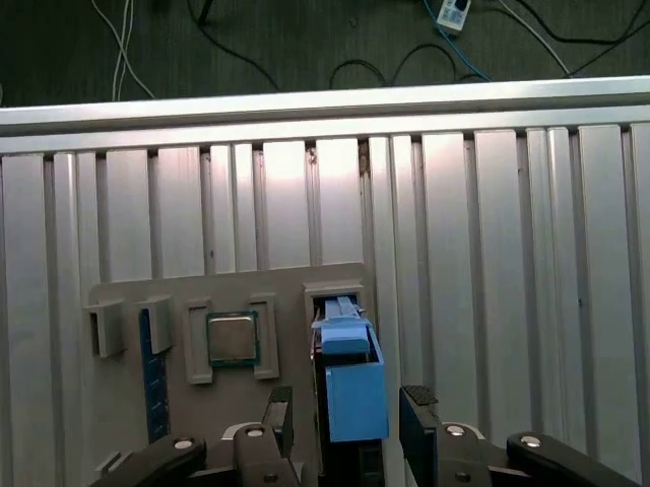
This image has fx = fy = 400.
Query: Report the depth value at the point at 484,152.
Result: about 30.5 cm
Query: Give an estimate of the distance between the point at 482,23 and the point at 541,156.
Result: about 107.1 cm
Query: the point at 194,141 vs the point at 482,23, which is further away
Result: the point at 482,23
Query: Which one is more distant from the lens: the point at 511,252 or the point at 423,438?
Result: the point at 511,252
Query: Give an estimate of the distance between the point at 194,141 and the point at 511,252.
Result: about 25.4 cm
